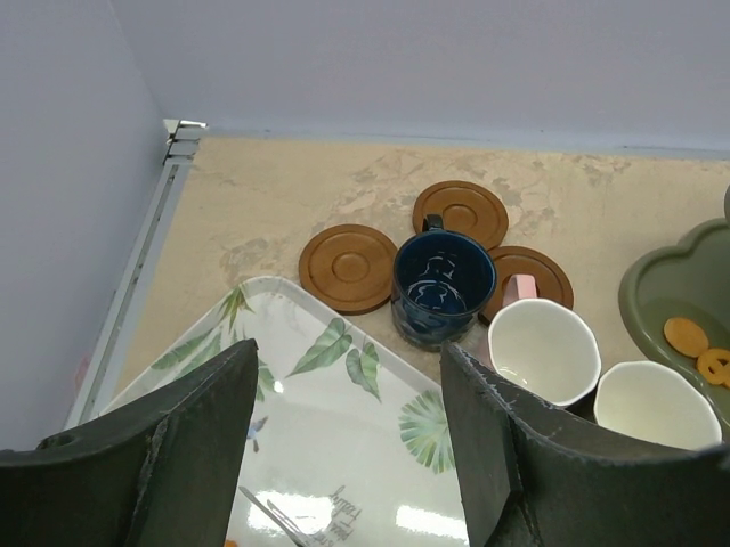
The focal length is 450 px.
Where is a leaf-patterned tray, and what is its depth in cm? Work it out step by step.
Pixel: (348, 456)
Opposite edges: (268, 505), (376, 340)
Size in the image = sqrt((376 - 268)**2 + (505 - 340)**2) = 197 px
Real size ~ 16.6 cm
Depth = focal length * real size / size in the image = 450 * 16.6 / 197 = 37.9 cm
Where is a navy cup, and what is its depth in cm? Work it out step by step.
Pixel: (445, 274)
Opposite edges: (401, 335), (470, 238)
Size in the image = sqrt((470 - 401)**2 + (335 - 238)**2) = 119 px
Real size ~ 11.1 cm
Depth = focal length * real size / size in the image = 450 * 11.1 / 119 = 42.0 cm
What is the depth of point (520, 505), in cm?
7.4
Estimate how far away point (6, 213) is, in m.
0.358
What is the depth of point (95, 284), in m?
0.470
